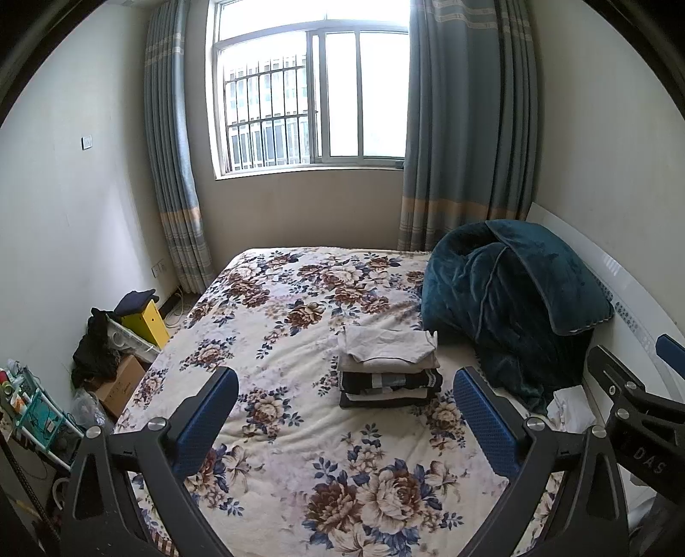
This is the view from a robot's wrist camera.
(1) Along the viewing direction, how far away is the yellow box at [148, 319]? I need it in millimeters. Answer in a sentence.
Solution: The camera is separated from the yellow box at [148, 319] by 1487 millimeters.
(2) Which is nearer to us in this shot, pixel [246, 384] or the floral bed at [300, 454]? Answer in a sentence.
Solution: Of pixel [246, 384] and the floral bed at [300, 454], the lower depth value goes to the floral bed at [300, 454].
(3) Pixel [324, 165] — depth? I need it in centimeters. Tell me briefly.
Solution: The z-distance from the camera to pixel [324, 165] is 185.4 centimeters.
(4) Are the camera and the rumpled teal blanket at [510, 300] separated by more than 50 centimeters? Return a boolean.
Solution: true
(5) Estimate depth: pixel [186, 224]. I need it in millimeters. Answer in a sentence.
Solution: Relative to the camera, pixel [186, 224] sits at a depth of 1998 millimeters.
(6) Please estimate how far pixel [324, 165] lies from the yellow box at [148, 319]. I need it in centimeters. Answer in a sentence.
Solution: The vector from pixel [324, 165] to the yellow box at [148, 319] has a length of 173.9 centimeters.
